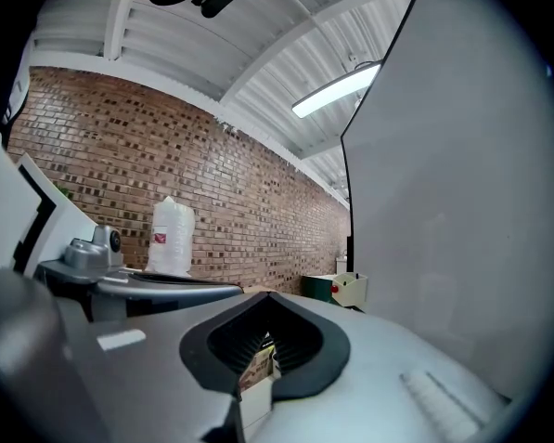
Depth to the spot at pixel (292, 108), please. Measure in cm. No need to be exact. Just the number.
126

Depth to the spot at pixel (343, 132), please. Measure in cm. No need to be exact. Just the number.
68

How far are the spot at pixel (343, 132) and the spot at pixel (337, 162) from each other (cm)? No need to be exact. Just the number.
260

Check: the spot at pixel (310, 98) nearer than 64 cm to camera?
No.

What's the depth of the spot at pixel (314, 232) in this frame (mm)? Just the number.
2603

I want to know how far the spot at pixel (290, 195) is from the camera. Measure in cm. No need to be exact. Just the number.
217

